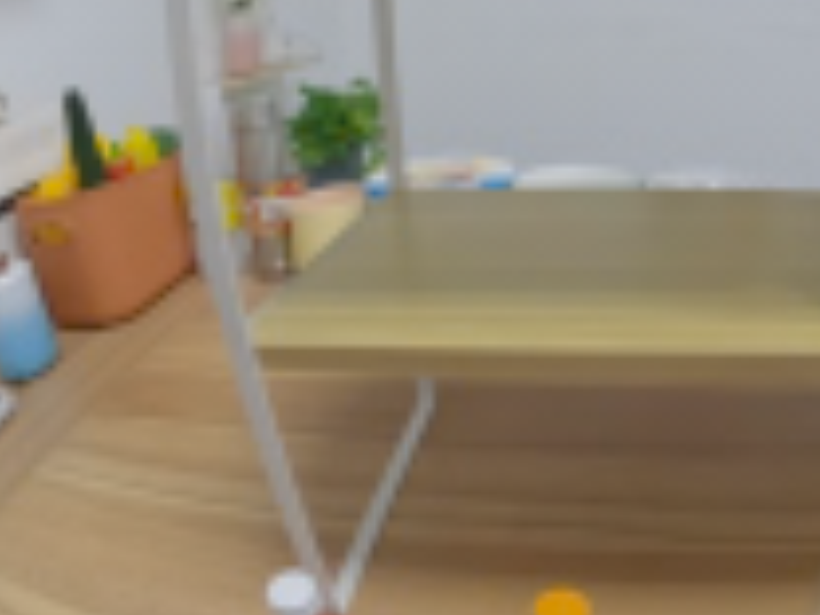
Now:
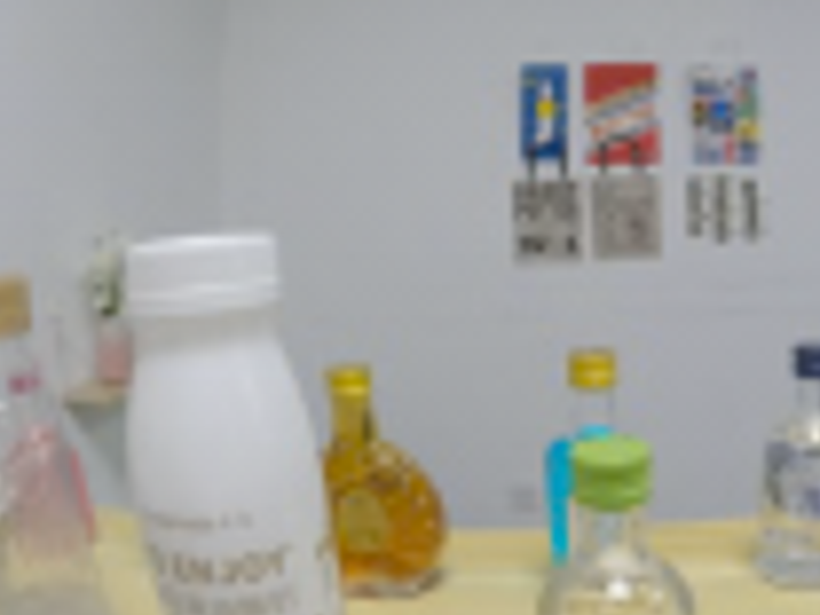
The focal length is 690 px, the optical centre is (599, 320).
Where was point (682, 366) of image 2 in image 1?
[801, 87]
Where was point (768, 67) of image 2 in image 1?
out of view
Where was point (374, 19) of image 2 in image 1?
out of view
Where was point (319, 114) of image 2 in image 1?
out of view
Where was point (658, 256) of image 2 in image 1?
out of view
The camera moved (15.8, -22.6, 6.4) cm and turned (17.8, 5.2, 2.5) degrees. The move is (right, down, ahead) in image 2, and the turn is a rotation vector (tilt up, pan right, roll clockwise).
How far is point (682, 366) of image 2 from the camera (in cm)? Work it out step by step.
Match in image 1: (801, 87)
Lens distortion: too large to triangulate
Estimated depth ≈ 200.8 cm
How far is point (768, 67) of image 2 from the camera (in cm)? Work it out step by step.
Match in image 1: out of view, so can't triangulate
Estimated depth ≈ 189.6 cm
